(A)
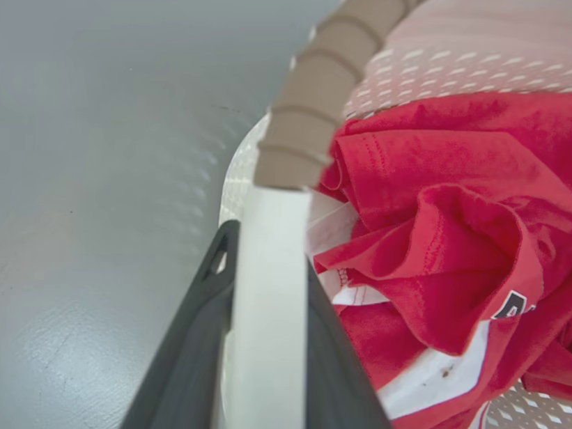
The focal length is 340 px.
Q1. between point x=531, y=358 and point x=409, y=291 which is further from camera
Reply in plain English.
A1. The more distant is point x=531, y=358.

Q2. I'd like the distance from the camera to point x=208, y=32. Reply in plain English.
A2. Point x=208, y=32 sits about 7.4 inches away.

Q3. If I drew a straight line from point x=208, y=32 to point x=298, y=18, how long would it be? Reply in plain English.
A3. Best guess: 2.3 inches.

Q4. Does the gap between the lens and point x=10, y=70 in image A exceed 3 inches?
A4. Yes

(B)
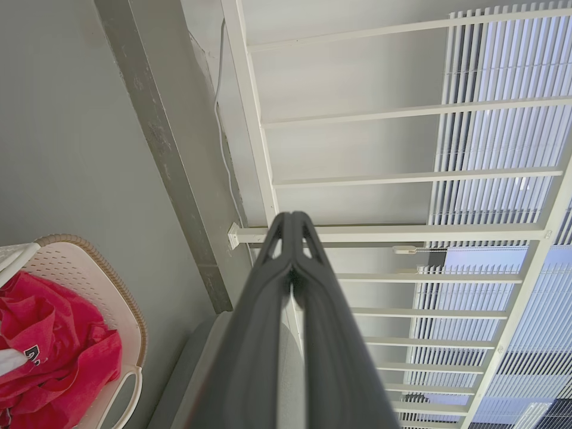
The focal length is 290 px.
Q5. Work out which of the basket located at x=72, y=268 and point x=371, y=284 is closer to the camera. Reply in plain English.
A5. The nearer one is the basket located at x=72, y=268.

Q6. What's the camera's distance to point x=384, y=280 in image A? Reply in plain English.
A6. 5.7 inches, roughly.

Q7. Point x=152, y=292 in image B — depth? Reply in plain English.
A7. Approximately 28.4 inches.

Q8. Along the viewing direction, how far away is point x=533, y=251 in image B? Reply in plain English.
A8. Approximately 35.2 inches.

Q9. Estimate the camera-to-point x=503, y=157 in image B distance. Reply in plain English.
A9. It's about 32.6 inches away.

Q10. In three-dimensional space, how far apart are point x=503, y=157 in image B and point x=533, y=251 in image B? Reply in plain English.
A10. Straight line: 12.5 inches.

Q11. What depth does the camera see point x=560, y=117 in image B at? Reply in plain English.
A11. It's 29.6 inches away.

